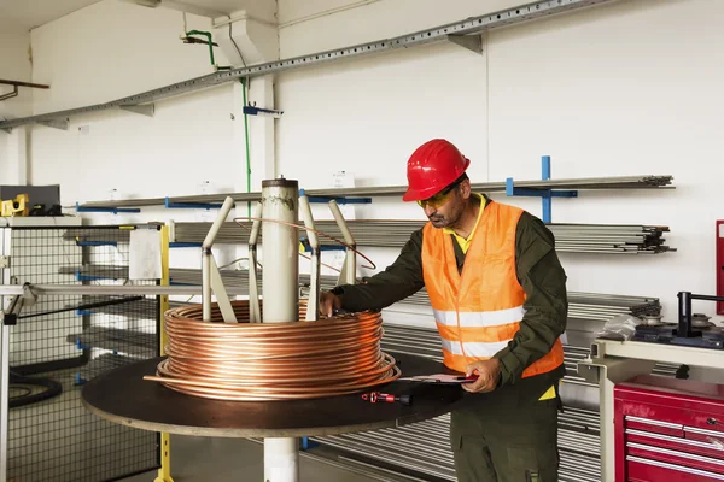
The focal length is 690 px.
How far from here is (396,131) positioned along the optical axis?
4316mm

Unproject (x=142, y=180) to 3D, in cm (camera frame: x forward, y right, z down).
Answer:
(628, -198, -55)

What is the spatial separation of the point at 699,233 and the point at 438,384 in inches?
74.3

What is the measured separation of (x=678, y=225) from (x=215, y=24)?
3.37 m

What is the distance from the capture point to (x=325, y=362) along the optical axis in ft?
5.83

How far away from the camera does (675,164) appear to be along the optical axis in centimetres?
320

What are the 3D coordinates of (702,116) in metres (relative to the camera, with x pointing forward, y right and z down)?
(3.11, 1.53, -0.56)

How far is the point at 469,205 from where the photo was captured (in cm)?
223

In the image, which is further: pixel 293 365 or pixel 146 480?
pixel 146 480

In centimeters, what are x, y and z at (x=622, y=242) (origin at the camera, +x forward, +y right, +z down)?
(310, 116, 1)

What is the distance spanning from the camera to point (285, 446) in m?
1.82

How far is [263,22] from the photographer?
487cm

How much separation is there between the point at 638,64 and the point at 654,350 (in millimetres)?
1474

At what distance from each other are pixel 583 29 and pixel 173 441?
12.0 feet

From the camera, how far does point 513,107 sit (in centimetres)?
375

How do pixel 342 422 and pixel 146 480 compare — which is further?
pixel 146 480

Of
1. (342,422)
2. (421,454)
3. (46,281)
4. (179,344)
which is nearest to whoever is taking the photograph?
(342,422)

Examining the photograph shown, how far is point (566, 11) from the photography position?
3455 mm

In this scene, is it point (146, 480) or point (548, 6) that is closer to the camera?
point (548, 6)

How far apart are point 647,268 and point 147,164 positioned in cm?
446

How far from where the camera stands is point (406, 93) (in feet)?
14.0

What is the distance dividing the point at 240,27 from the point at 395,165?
1.48 metres

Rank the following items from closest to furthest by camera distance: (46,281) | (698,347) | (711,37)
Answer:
(698,347), (711,37), (46,281)
